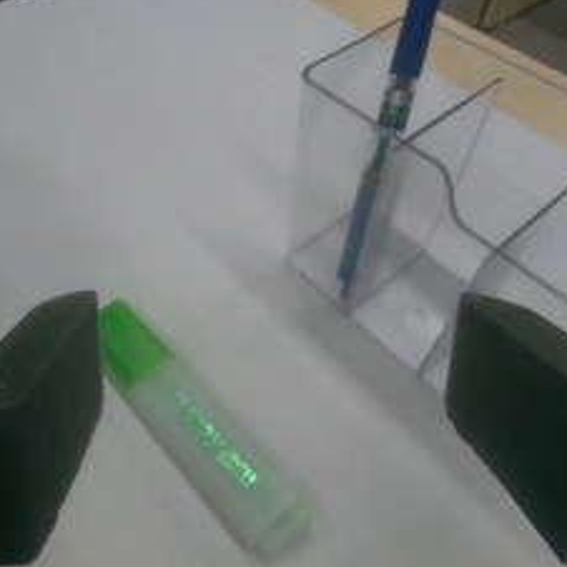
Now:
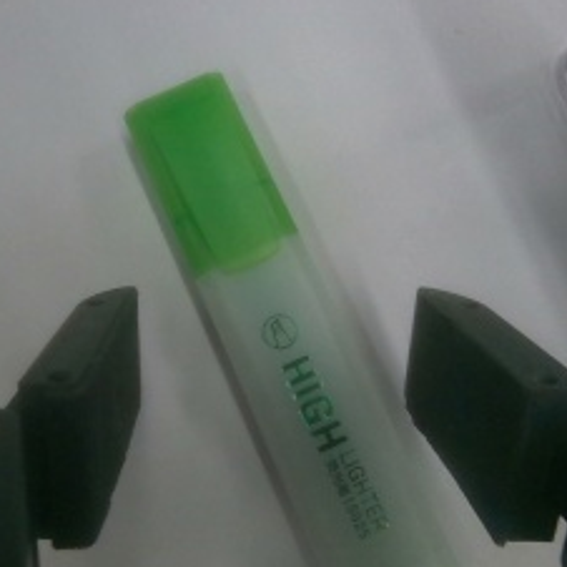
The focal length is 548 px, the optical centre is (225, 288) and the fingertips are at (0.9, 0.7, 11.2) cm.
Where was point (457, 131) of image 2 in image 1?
[246, 298]
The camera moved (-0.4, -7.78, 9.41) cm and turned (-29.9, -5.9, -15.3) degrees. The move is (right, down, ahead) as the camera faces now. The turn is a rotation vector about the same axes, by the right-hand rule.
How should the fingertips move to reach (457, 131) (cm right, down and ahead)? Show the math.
Match in image 1: (246, 298)
Lens distortion: small
With the camera's turn undone = (246, 298) rotated by (29.9, 5.9, 15.3) degrees = (349, 3)
Disparity in y = 3 − 131 = -128 px
Pixels from centre = 3 − 288 = -285 px
Depth = (focal length × move down − pixels from centre × move ahead) ÷ disparity = (548 × (-7.78) − (-285) × 9.41) ÷ (-128) = (-4263.44 − (-2681.85)) ÷ (-128) = -1581.59 ÷ (-128) = 12.4 cm
Right of the camera = (x − centre x) × depth ÷ focal length = (457 − 225) × 12.4 ÷ 548 = 5.2 cm
Down from the camera = (y − centre y) × depth ÷ focal length = (131 − 288) × 12.4 ÷ 548 = -3.6 cm
From the fingertips = (right, down, depth) − fingertips = (5.2, -3.6, 12.4) − (0.9, 0.7, 11.2) = (4.3, -4.3, 1.2) cm
Between the fingers? no
